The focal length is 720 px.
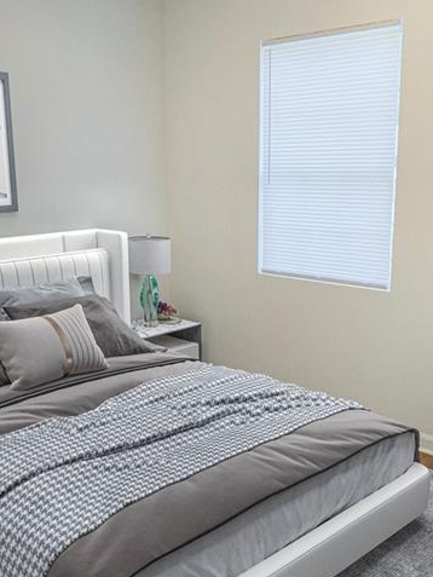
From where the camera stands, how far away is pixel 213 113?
15.5 feet

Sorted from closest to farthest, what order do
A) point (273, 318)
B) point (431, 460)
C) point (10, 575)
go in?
point (10, 575), point (431, 460), point (273, 318)

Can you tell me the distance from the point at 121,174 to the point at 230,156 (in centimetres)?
72

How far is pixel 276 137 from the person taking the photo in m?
4.48

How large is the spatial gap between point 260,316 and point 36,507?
8.77 feet

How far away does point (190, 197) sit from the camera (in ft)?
16.3

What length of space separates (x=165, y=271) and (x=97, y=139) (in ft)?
3.05

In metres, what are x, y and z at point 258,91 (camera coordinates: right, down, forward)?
(0.25, -1.18, 4.48)

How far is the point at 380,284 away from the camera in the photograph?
159 inches

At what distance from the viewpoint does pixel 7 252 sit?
4.00m

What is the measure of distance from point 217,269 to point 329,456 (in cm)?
242

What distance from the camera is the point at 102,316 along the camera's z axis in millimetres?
3717

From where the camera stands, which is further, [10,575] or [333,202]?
[333,202]

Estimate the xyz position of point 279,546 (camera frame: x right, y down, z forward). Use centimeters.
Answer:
(22, 87, 242)

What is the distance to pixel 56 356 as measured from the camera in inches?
128

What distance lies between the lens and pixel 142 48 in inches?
189

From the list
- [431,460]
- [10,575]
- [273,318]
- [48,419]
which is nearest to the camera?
[10,575]

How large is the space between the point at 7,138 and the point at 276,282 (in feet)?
5.93

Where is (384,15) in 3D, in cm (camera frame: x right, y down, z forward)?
(85, -138, 381)

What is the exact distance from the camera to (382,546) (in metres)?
2.94

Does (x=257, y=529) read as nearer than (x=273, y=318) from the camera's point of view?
Yes

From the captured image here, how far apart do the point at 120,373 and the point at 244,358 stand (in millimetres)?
1517

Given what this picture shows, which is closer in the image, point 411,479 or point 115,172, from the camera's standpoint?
point 411,479
